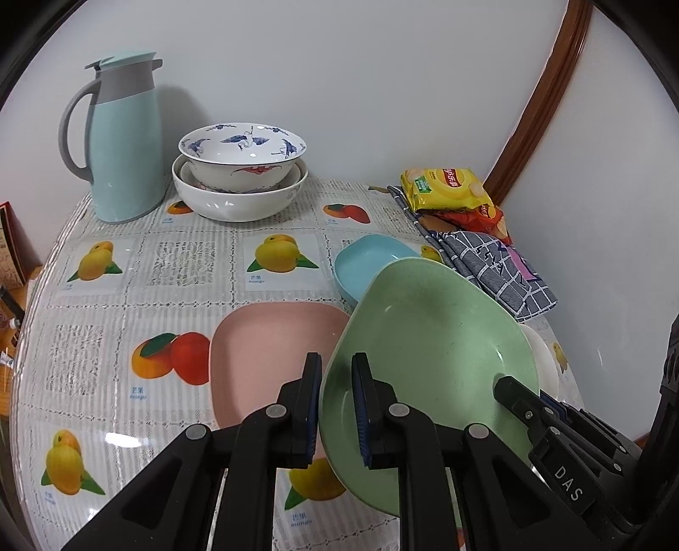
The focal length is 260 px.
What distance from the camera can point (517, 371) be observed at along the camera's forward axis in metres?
0.148

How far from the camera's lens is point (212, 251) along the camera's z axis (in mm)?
292

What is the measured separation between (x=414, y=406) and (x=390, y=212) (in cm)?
41.4

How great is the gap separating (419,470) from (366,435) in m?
0.022

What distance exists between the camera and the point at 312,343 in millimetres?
247

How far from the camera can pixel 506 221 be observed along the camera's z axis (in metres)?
0.636

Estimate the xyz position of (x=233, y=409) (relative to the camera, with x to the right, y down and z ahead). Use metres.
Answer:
(-0.084, 0.094, 0.189)

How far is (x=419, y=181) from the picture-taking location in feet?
1.512

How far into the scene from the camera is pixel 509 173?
56.9 cm

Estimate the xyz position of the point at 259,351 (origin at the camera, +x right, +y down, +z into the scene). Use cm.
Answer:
(-6.9, 5.2, 23.0)

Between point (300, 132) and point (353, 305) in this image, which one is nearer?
point (353, 305)

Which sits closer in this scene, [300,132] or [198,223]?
[198,223]

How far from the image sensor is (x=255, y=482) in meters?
0.048

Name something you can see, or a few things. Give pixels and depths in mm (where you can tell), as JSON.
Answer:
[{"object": "pink plate", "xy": [267, 356], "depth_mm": 230}, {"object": "light-blue thermos jug", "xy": [123, 140]}, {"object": "green plate", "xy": [429, 360], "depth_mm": 152}, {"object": "blue plate", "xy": [369, 263], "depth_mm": 345}]

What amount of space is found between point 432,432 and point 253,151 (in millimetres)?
443

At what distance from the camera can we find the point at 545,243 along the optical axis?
1.719ft

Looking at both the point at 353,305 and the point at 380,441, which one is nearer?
the point at 380,441

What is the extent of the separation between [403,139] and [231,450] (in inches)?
23.23
